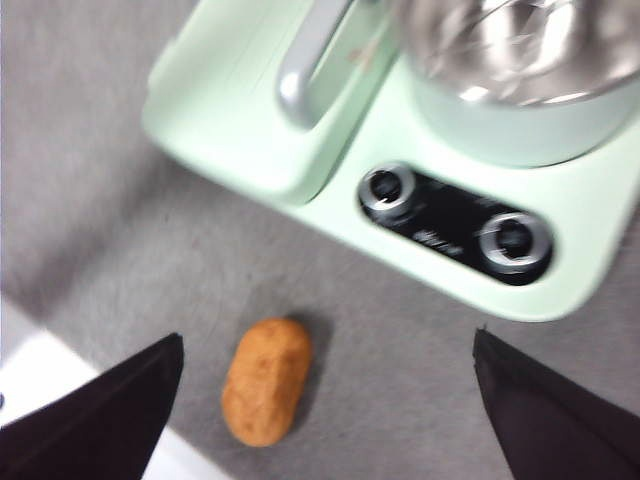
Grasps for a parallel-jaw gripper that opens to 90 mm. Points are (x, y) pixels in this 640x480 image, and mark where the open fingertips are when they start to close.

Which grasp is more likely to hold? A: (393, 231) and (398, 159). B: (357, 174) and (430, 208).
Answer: B

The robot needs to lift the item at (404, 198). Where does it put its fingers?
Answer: [[352, 180], [431, 211]]

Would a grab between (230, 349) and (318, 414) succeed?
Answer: Yes

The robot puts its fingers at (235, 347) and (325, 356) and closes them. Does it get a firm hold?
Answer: Yes

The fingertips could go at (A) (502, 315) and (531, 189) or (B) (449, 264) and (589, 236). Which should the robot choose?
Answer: B

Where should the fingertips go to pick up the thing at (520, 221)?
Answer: [[468, 228], [563, 259]]

